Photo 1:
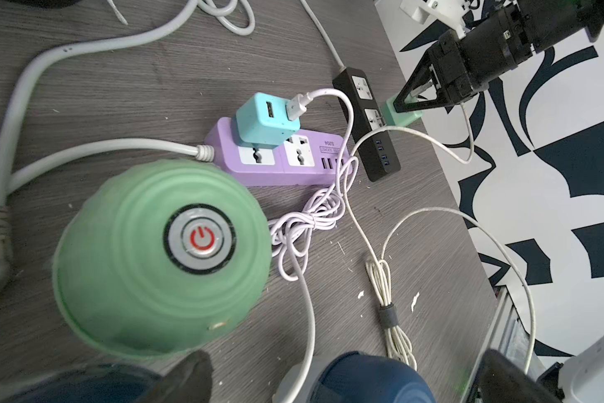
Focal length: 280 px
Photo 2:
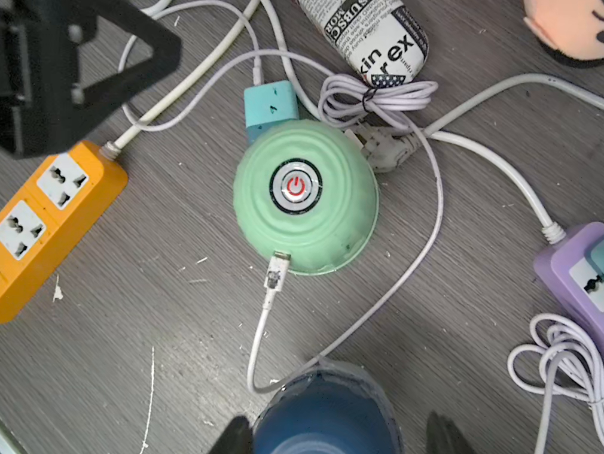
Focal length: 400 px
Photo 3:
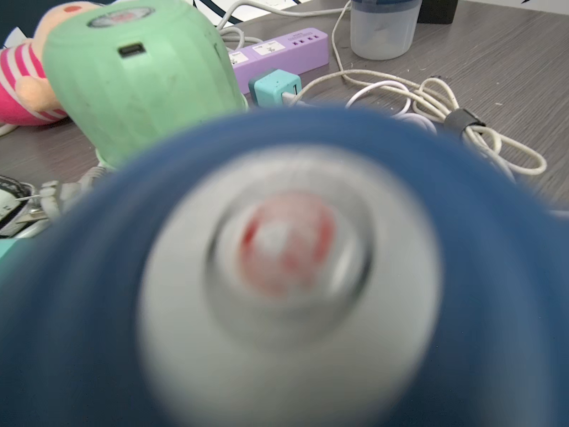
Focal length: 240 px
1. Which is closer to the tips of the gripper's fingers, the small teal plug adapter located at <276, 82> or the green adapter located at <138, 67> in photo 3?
the green adapter
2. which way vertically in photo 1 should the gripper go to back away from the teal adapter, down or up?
down
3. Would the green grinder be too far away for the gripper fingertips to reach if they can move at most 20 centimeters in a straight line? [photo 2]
no
